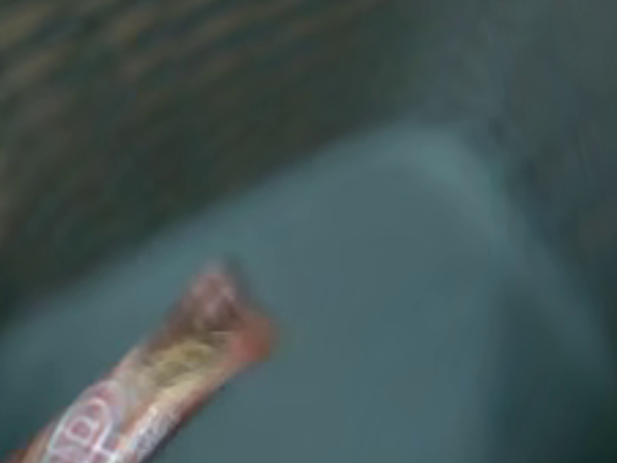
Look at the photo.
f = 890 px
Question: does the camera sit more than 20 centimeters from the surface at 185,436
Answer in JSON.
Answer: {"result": true}

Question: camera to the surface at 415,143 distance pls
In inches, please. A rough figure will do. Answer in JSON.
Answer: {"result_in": 20}

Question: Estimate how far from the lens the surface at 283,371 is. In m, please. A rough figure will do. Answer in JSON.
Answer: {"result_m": 0.45}

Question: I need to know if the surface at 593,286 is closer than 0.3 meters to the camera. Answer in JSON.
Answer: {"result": false}

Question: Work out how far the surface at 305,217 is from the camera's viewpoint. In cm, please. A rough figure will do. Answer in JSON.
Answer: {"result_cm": 49}

